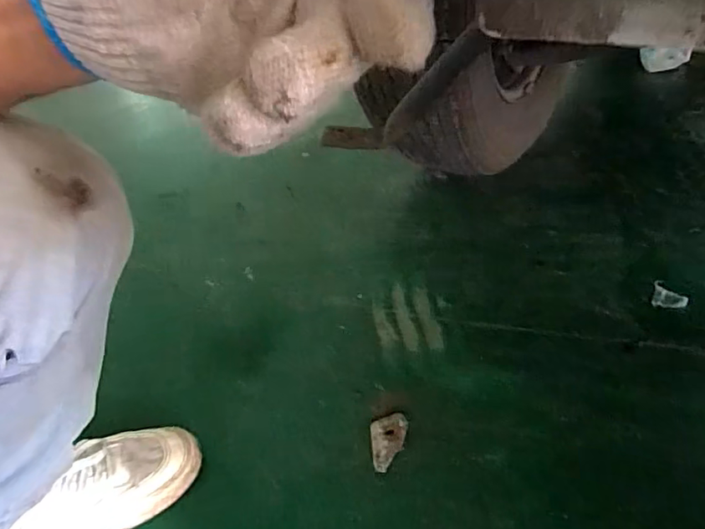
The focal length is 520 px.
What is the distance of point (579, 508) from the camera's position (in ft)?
1.70

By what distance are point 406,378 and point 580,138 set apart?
2.514 ft

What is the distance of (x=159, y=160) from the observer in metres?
1.23

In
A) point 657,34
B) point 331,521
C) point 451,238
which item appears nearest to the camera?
point 657,34

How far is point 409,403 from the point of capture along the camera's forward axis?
2.143 ft

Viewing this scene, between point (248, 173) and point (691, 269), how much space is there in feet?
2.88

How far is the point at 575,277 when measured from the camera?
0.78 m

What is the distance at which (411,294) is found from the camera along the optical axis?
797 millimetres

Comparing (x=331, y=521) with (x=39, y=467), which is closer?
(x=39, y=467)

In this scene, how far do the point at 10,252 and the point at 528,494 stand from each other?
0.51 meters

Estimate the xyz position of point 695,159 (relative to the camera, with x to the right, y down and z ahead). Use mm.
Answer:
(679, -208, 996)

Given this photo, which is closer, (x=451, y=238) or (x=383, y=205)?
(x=451, y=238)

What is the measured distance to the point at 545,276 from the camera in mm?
788

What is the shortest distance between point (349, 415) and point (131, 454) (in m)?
0.25

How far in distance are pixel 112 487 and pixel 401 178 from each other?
2.416ft

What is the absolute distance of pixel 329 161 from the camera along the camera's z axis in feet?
3.81

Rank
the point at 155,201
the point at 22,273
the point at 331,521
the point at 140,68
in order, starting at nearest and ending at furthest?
the point at 140,68 < the point at 22,273 < the point at 331,521 < the point at 155,201

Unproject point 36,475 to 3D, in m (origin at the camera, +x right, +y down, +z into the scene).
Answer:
(-0.257, 0.172, 0.442)

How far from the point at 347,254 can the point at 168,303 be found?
306mm

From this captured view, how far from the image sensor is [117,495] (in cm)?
54.9

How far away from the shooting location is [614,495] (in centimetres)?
52.1

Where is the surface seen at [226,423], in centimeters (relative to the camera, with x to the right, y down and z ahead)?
(-15.8, 20.0, 66.8)

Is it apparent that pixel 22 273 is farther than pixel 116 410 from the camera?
No
